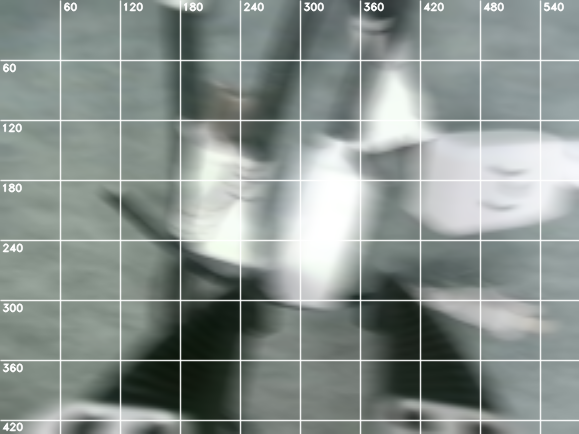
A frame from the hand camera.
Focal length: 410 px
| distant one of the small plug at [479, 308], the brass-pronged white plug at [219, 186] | small plug |
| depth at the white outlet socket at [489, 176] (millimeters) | 128 |
